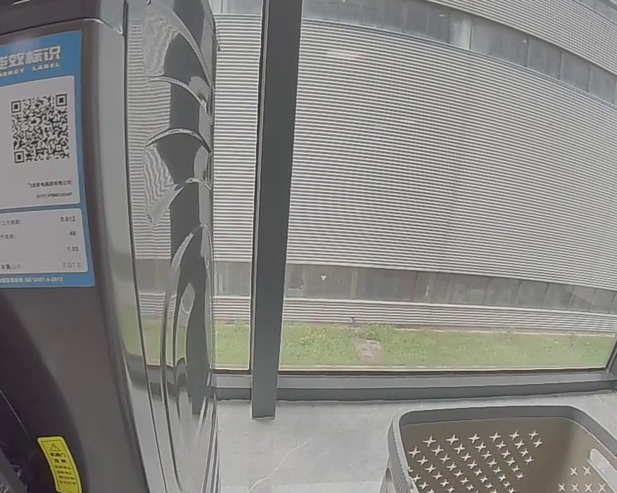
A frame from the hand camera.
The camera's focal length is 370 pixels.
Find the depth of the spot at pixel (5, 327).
The depth is 0.144 m.
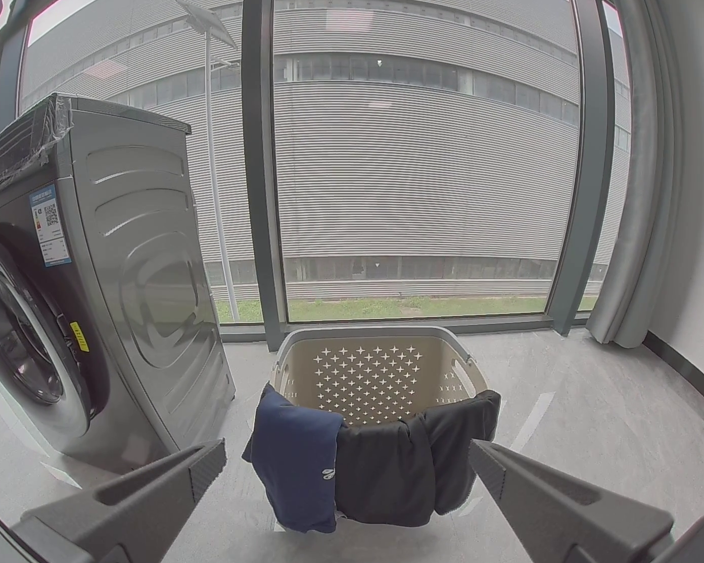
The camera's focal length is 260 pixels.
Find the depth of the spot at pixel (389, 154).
The depth is 0.986 m.
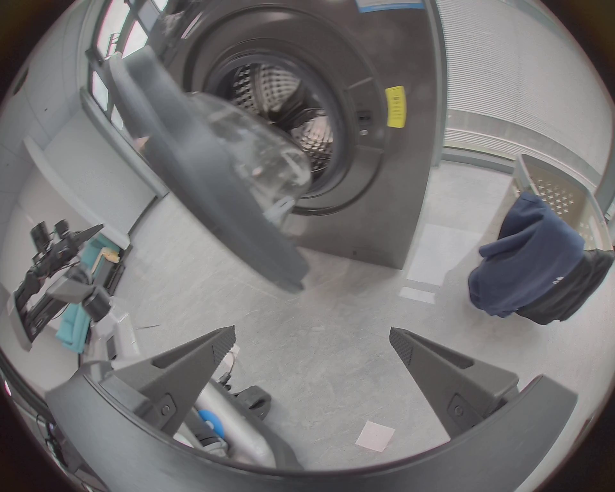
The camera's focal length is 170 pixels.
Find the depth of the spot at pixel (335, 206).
The depth is 0.383 m.
